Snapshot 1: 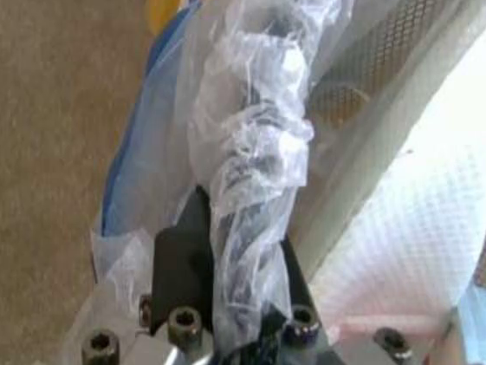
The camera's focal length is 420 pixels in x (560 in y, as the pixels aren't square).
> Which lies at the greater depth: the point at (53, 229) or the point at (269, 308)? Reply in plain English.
Looking at the point at (53, 229) and the point at (269, 308), the one further back is the point at (53, 229).
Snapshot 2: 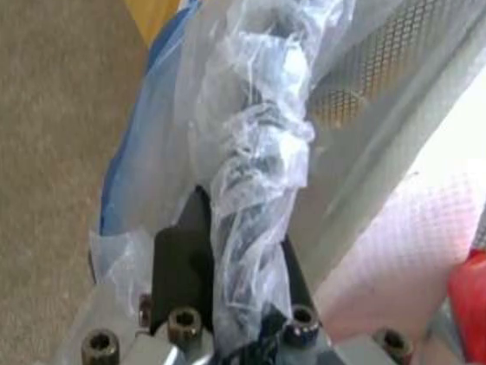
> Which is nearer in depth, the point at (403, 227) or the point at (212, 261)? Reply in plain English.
The point at (403, 227) and the point at (212, 261) differ in depth, and the closer of them is the point at (212, 261).
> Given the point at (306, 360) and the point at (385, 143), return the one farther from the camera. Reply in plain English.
Of the point at (306, 360) and the point at (385, 143), the one sitting further away is the point at (385, 143).
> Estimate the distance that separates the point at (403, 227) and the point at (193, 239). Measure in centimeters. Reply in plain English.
The distance from the point at (403, 227) to the point at (193, 239) is 10cm.
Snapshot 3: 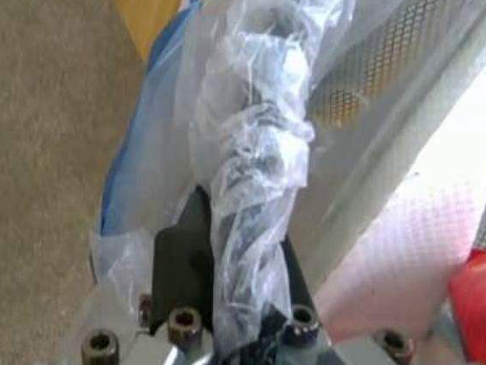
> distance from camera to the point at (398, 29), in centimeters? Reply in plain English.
The scene depth at the point at (398, 29) is 19cm.
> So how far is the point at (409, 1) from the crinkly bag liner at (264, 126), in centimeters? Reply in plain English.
The direct distance between the point at (409, 1) and the crinkly bag liner at (264, 126) works out to 11cm.
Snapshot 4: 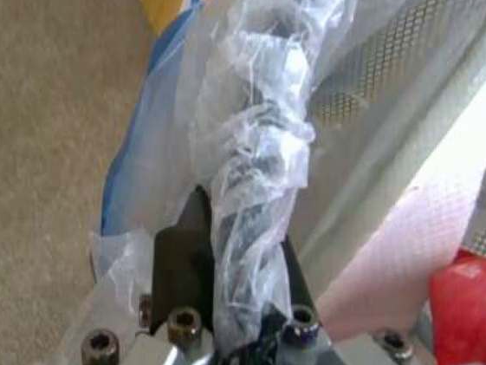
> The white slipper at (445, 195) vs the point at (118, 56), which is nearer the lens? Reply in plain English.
Comparing the white slipper at (445, 195) with the point at (118, 56), the nearer to the camera is the white slipper at (445, 195).
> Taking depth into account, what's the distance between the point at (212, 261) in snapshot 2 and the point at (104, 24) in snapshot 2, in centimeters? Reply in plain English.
Measured in 3D, the distance from the point at (212, 261) in snapshot 2 to the point at (104, 24) in snapshot 2 is 57cm.
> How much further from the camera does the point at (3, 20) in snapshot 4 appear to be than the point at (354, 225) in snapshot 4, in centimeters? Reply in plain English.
The distance from the camera to the point at (3, 20) in snapshot 4 exceeds that to the point at (354, 225) in snapshot 4 by 33cm.
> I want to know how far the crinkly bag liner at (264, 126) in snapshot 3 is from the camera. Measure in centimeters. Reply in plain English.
The photo places the crinkly bag liner at (264, 126) in snapshot 3 at a depth of 12cm.
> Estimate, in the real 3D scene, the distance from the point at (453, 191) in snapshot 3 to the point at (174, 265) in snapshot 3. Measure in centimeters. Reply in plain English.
The segment joining the point at (453, 191) in snapshot 3 and the point at (174, 265) in snapshot 3 has a length of 12cm.
